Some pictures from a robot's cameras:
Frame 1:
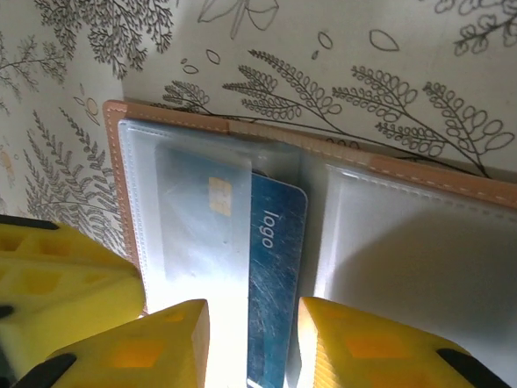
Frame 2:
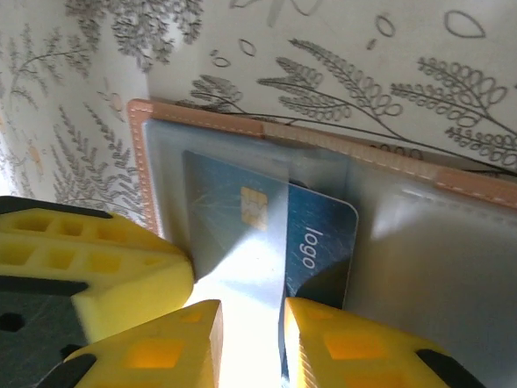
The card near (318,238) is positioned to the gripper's right.
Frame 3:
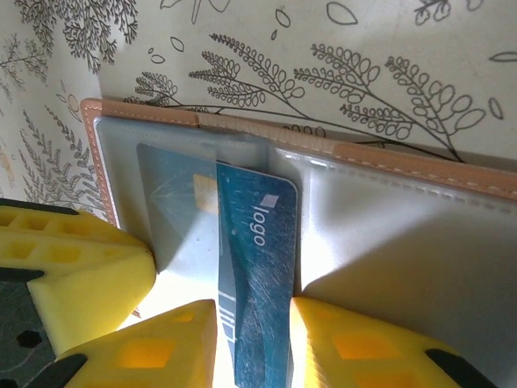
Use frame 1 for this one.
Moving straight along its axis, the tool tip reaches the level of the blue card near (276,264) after 1 cm.
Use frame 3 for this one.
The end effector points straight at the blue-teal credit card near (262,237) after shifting 0 cm to the right and 2 cm up.
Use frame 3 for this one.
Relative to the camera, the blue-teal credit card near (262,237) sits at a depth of 9 cm.
